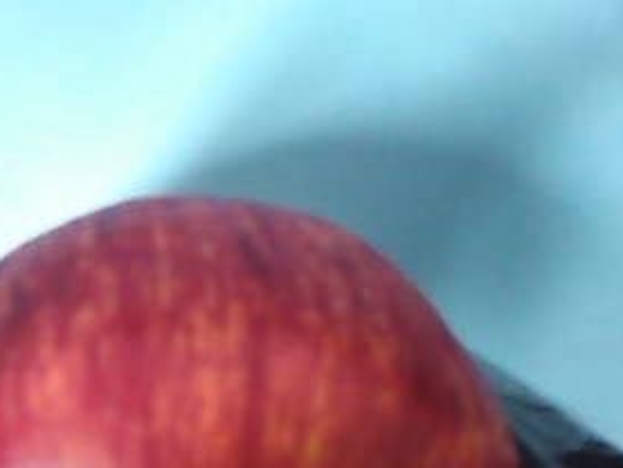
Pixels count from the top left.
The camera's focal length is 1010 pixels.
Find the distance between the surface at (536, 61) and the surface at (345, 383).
about 8.3 cm

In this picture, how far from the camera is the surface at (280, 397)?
about 8.1 cm

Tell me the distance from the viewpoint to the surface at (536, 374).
about 15.4 cm

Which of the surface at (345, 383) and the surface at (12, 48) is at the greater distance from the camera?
the surface at (12, 48)

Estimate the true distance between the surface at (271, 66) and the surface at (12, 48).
about 4.2 cm

